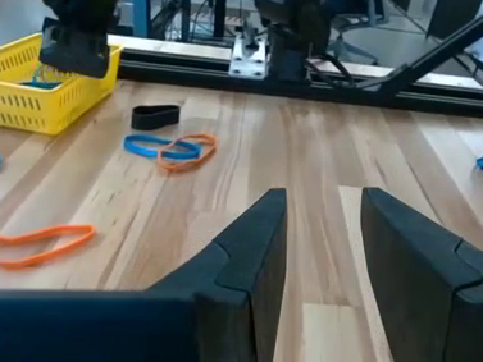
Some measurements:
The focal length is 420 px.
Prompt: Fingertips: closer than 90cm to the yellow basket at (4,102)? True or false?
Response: true

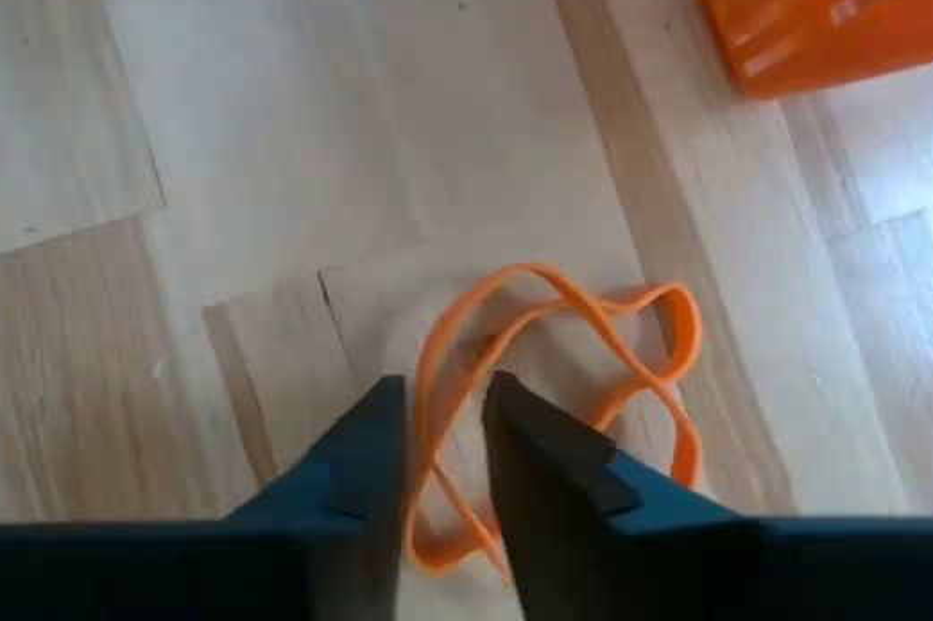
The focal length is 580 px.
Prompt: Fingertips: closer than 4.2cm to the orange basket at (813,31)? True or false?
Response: false

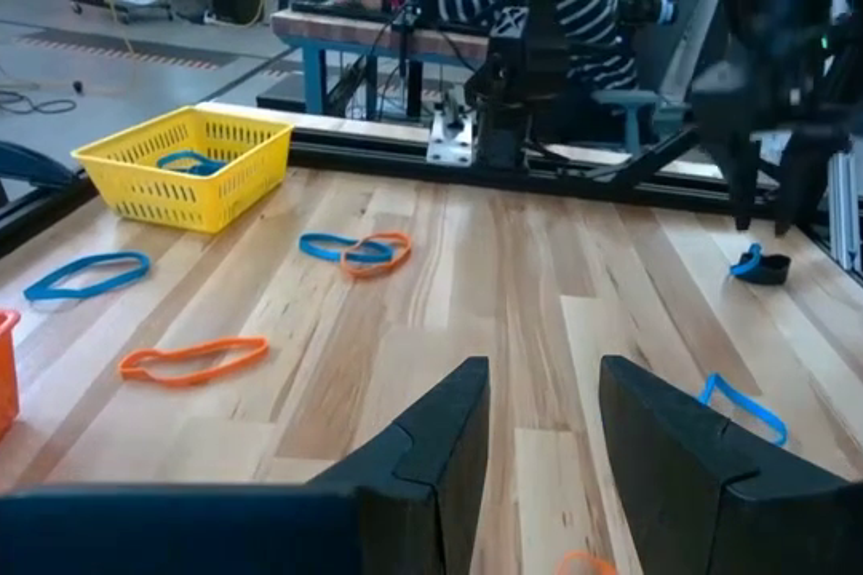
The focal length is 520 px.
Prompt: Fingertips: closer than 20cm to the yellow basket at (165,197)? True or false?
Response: false

